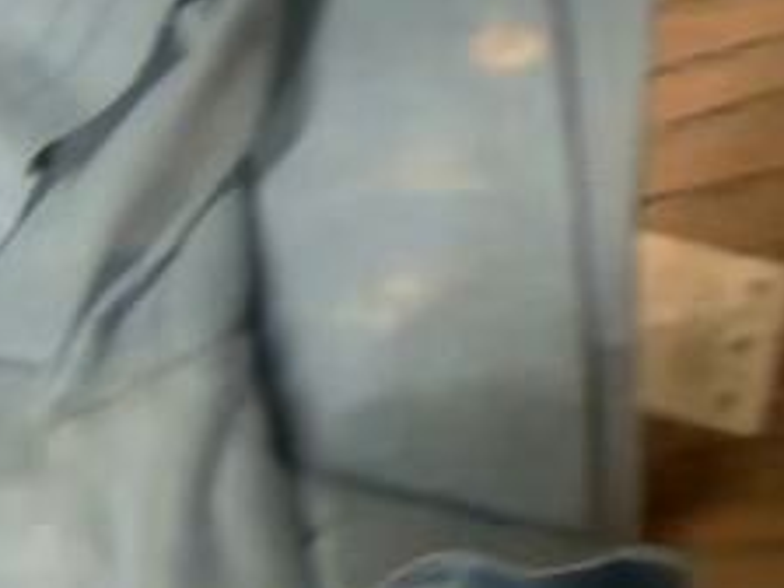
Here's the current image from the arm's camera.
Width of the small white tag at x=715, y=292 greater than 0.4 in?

Yes.

